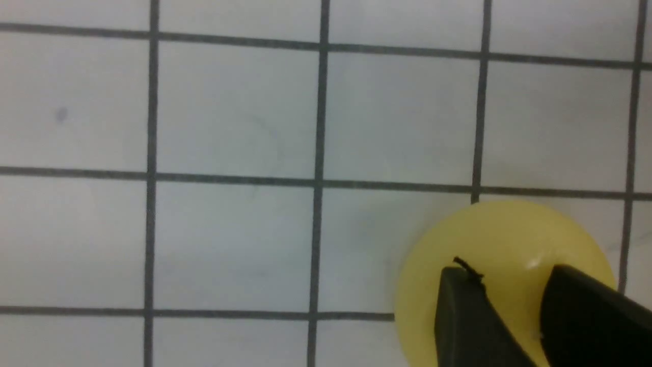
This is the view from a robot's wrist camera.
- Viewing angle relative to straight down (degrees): 5
